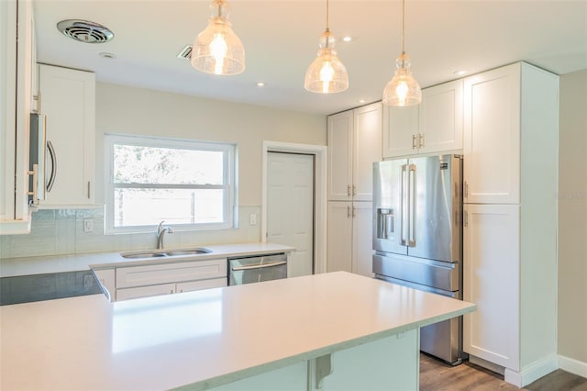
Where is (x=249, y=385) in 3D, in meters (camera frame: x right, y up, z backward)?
(-0.15, -0.64, -1.25)

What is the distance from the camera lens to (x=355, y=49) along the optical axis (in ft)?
8.16

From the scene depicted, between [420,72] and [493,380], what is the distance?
7.93 ft

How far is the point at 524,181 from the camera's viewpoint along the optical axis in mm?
2711

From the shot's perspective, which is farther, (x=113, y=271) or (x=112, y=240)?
(x=112, y=240)

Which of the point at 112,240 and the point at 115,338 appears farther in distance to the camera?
the point at 112,240

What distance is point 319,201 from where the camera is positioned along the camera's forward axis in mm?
4562

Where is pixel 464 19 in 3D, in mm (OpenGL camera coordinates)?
(948, 974, -2062)

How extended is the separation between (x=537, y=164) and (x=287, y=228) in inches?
102

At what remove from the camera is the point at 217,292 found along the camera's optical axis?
5.93 ft

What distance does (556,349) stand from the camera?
301cm

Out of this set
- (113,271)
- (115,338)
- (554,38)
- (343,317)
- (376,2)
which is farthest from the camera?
(113,271)

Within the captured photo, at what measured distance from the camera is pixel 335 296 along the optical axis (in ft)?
5.74

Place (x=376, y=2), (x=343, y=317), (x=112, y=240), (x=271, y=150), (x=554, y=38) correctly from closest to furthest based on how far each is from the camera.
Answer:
(x=343, y=317)
(x=376, y=2)
(x=554, y=38)
(x=112, y=240)
(x=271, y=150)

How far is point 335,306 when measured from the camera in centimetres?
159

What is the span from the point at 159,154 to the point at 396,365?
9.54 ft

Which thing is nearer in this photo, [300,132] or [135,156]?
[135,156]

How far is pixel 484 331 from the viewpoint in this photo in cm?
291

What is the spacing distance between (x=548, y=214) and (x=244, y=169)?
2.79 m

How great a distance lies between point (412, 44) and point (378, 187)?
1.51 m

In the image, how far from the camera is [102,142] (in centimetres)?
330

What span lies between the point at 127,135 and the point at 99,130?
23cm

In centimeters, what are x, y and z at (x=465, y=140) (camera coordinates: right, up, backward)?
(140, 44, -303)
